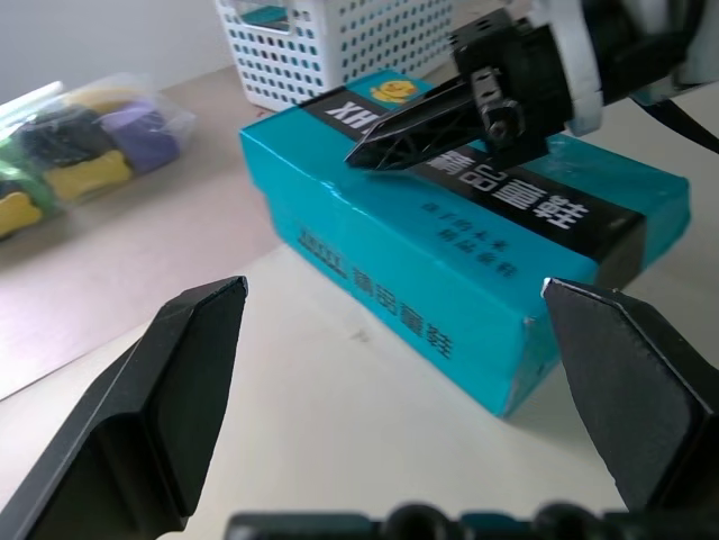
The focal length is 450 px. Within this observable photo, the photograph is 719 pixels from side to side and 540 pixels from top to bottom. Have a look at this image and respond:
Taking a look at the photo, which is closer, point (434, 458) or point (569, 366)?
point (569, 366)

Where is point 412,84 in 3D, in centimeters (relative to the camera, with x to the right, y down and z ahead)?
(3.7, -13.1, 31.1)

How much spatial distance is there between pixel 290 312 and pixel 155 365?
227 millimetres

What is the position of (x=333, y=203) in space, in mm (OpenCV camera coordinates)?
(-14, -36, 233)

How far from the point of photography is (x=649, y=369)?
2.66 inches

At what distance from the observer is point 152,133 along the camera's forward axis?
1.400 feet

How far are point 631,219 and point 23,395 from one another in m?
0.345

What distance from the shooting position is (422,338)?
9.55 inches

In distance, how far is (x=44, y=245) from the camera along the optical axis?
371mm

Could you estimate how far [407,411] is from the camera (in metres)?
0.236

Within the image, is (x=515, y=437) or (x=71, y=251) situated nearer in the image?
(x=515, y=437)

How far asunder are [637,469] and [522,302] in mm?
100

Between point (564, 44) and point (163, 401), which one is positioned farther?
point (564, 44)

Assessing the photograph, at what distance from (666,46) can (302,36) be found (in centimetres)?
31.6

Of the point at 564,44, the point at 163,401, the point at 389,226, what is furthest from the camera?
the point at 389,226

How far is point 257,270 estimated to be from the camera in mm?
324

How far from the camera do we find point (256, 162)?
0.934ft

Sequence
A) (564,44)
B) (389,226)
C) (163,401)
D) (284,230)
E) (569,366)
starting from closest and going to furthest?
1. (163,401)
2. (569,366)
3. (564,44)
4. (389,226)
5. (284,230)

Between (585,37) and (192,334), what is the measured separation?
172 millimetres

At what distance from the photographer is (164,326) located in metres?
0.072

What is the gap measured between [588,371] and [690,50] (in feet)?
0.472

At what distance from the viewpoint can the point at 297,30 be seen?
15.60 inches

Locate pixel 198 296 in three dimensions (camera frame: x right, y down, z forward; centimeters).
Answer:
(-3.0, 0.5, 8.3)
